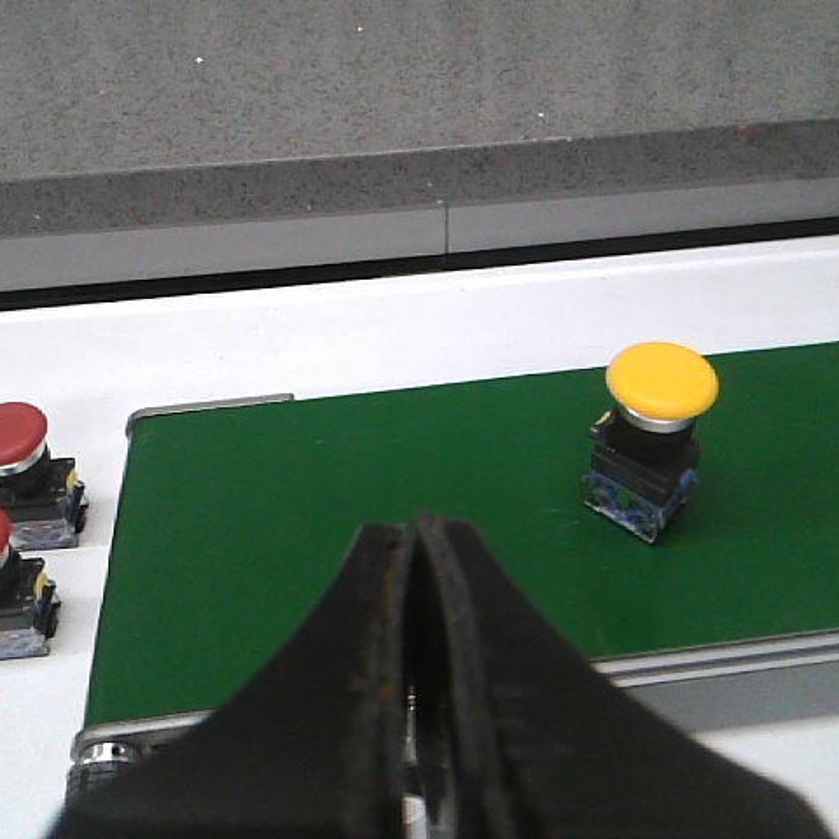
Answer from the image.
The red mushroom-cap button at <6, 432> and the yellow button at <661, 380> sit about 0.288 m from each other.
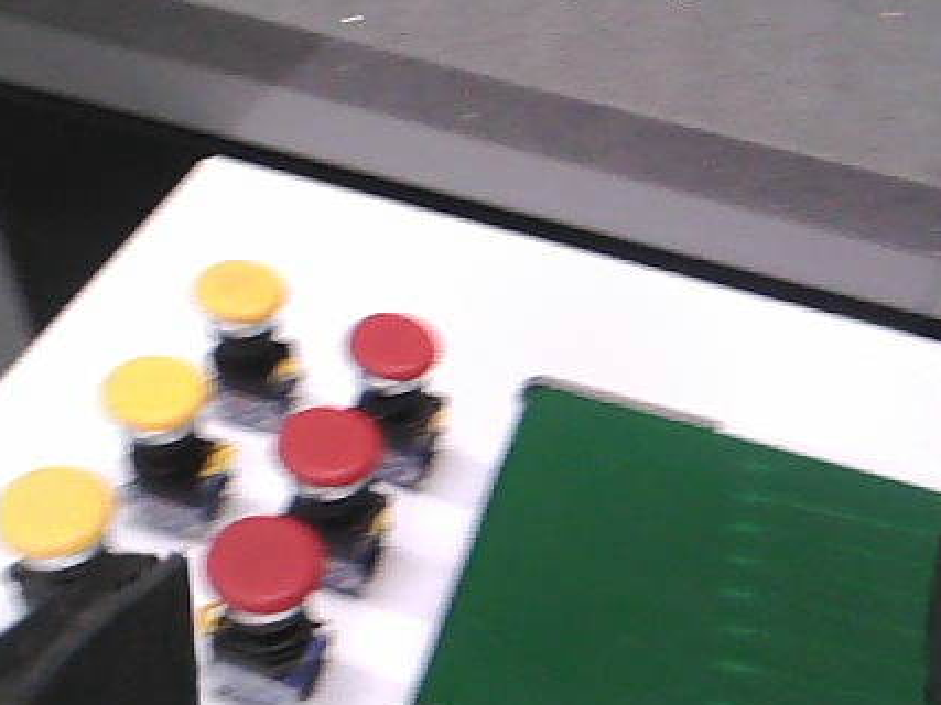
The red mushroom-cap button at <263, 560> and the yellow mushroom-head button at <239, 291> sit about 0.136 m from each other.
